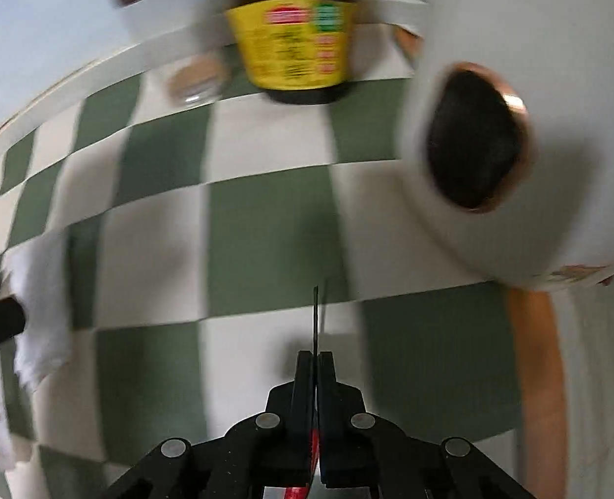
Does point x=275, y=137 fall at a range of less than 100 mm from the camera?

no

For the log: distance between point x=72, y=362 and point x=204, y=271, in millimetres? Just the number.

117

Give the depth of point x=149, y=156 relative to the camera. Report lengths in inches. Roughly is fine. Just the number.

8

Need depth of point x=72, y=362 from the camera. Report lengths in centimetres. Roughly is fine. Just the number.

15

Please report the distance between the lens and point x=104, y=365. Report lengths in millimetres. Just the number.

148

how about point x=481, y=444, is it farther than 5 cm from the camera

yes

